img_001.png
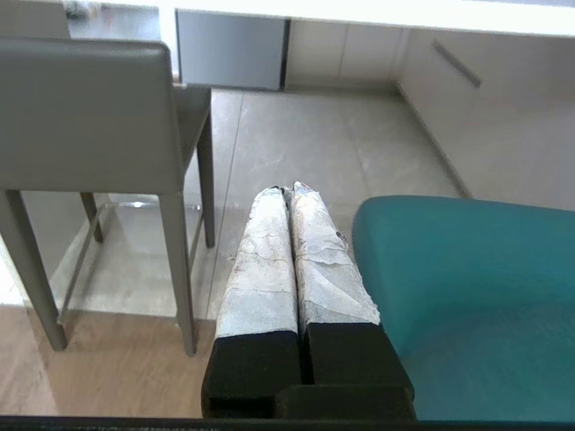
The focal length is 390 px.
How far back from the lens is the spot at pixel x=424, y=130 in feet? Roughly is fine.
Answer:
7ft
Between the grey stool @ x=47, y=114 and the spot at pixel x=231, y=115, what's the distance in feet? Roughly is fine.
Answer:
5ft
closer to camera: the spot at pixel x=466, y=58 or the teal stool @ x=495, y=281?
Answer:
the teal stool @ x=495, y=281
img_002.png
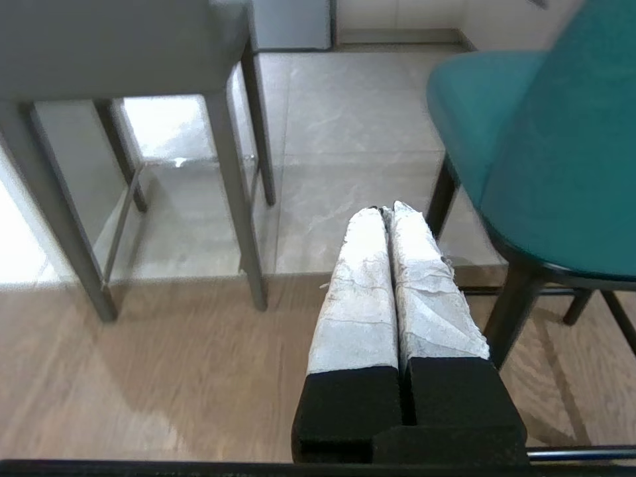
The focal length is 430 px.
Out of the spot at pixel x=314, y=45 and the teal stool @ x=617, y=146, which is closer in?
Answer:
the teal stool @ x=617, y=146
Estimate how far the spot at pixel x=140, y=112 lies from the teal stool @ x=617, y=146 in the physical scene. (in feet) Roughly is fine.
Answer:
6ft
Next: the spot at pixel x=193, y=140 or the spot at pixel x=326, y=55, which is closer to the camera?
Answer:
the spot at pixel x=193, y=140
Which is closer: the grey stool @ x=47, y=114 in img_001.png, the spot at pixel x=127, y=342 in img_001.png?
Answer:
the grey stool @ x=47, y=114 in img_001.png
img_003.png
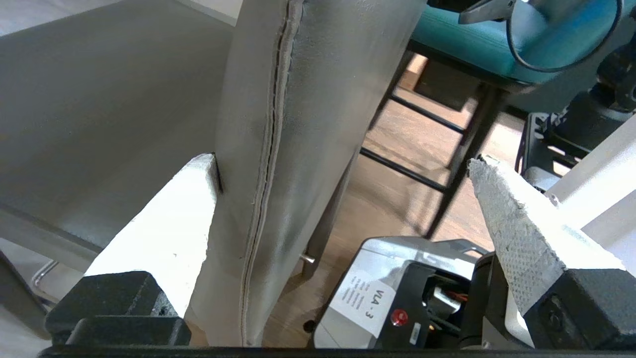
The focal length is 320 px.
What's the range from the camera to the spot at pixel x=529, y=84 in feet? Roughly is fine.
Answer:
2ft
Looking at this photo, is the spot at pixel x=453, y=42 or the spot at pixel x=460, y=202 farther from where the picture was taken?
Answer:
the spot at pixel x=460, y=202
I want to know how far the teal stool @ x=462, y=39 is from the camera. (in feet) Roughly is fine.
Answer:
2ft
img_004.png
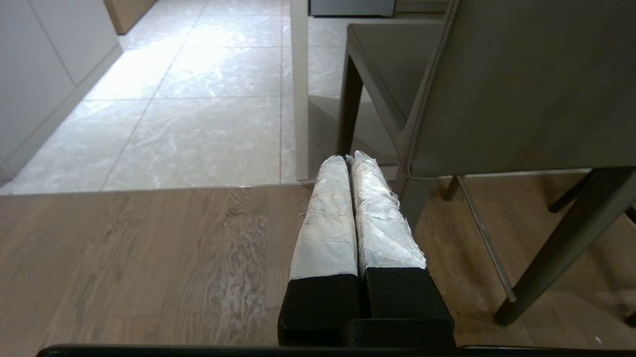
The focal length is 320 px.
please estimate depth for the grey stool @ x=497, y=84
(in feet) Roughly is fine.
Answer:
1ft
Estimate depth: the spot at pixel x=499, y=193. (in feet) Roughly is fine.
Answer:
4ft
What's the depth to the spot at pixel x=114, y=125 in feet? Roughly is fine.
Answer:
4ft
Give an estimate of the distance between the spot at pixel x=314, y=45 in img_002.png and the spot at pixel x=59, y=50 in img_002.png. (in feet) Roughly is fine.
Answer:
6ft
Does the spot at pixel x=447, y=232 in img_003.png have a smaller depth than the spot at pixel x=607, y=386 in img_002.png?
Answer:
no
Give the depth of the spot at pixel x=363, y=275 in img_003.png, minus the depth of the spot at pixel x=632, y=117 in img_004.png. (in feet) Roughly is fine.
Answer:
1ft
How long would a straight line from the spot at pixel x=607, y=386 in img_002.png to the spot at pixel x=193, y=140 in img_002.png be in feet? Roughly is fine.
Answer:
5ft
